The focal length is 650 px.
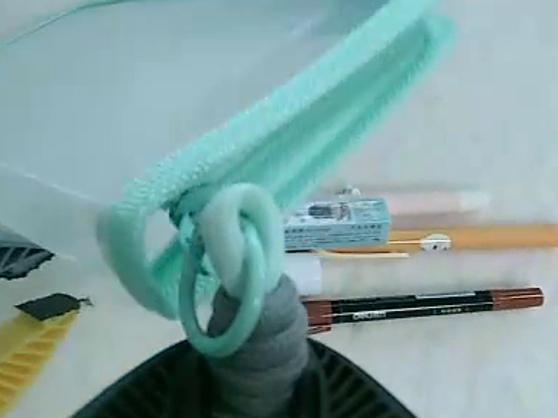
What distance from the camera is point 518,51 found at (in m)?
0.322

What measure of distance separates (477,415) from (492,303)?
0.051m

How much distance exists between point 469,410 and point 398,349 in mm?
41

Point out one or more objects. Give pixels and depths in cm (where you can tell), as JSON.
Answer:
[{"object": "mint ring", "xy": [234, 263]}, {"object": "orange pen", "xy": [479, 237], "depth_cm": 29.3}]

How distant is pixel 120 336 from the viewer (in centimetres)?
28.7

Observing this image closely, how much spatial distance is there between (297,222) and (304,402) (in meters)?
0.169

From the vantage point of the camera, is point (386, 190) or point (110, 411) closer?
point (110, 411)

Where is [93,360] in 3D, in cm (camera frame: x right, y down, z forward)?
(-8.2, 6.7, 28.4)

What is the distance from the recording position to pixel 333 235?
0.286 meters

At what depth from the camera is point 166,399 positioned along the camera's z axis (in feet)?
0.352

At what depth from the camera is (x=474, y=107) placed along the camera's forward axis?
1.034 feet

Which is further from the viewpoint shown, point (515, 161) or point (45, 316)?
point (515, 161)

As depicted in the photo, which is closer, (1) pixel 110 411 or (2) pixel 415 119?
(1) pixel 110 411

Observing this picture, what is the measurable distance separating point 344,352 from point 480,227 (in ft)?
0.274

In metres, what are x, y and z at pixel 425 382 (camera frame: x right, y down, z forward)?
(0.066, 0.078, 0.289)

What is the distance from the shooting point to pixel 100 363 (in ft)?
0.932

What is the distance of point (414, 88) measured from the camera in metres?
0.316

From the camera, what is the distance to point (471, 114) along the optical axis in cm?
31.4
